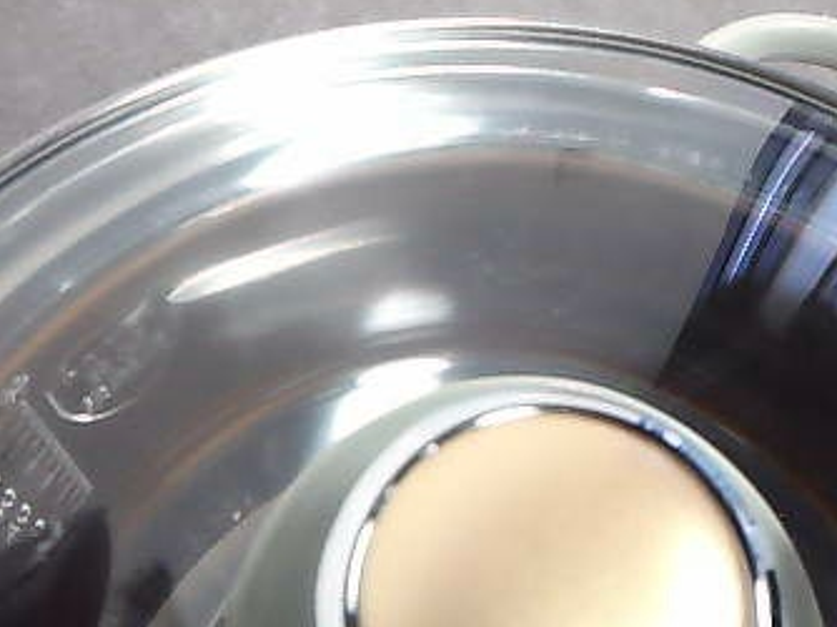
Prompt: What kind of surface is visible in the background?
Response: A plain grey surface

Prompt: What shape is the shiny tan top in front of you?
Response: It looks round, like a disc.

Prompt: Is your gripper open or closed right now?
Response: I can't tell, because the gripper's fingers aren't clearly visible in this view.

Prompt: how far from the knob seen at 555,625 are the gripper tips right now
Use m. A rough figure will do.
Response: 0.02

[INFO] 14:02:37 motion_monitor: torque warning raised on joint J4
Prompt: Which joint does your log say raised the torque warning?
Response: Joint J4

